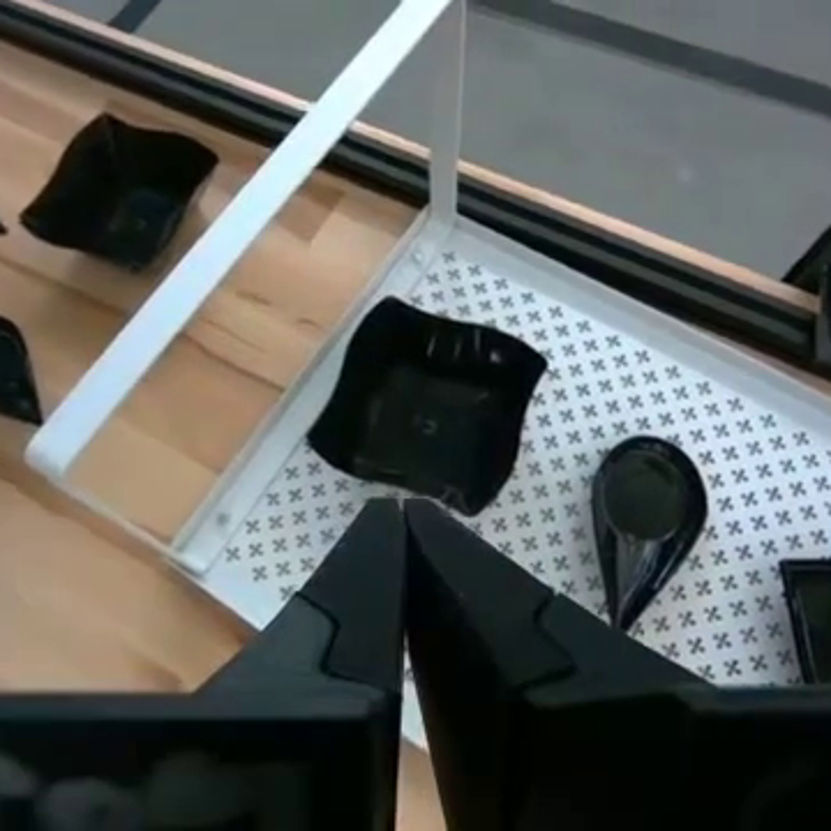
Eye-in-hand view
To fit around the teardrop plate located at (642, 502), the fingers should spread 4.5 cm.
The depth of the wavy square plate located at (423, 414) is 36.7 cm.
